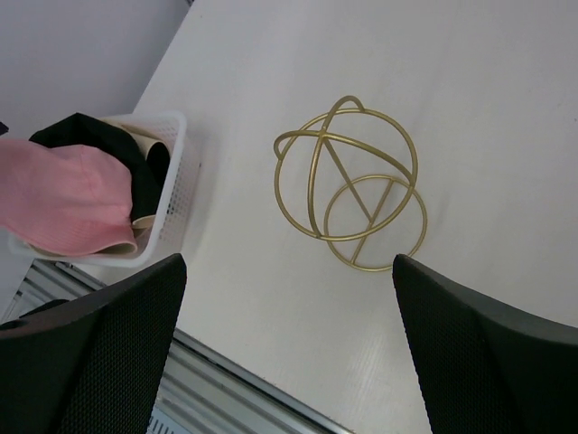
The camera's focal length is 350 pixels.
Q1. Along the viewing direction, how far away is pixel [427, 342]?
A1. approx. 4.4 inches

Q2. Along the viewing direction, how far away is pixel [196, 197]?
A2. approx. 25.3 inches

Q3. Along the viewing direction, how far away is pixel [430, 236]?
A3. approx. 18.3 inches

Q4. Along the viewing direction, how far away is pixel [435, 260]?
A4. approx. 17.9 inches

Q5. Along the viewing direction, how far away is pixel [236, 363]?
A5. approx. 20.2 inches

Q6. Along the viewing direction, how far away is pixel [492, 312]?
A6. approx. 3.3 inches

